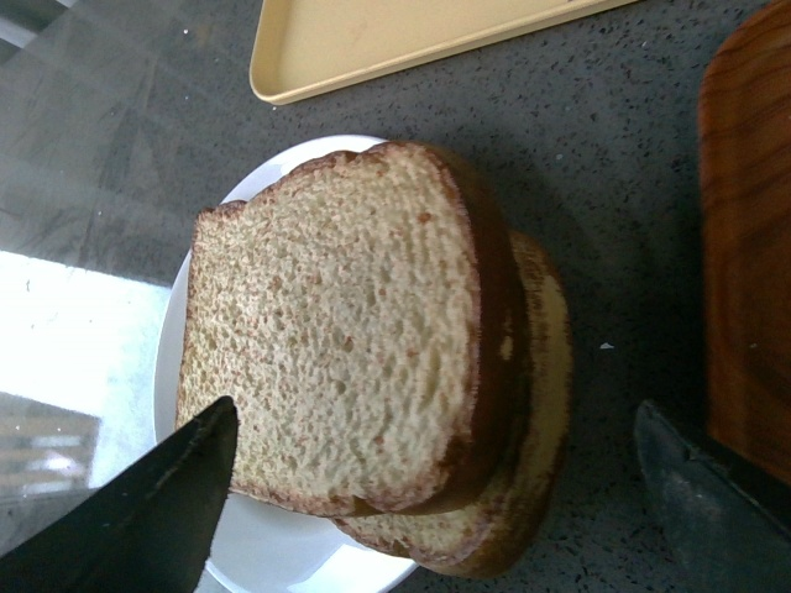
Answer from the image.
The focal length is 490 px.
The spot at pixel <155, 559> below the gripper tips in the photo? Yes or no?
Yes.
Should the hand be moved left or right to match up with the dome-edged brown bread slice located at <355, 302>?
From what I can see, left.
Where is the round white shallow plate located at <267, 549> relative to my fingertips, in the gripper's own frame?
The gripper should go 2.3in to the left, 4.5in down and 1.7in forward.
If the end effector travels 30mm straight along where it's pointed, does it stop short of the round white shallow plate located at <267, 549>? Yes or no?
Yes.
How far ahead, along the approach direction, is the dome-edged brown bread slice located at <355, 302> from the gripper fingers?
That'd be 1.5in.
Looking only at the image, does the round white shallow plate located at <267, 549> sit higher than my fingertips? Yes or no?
No.
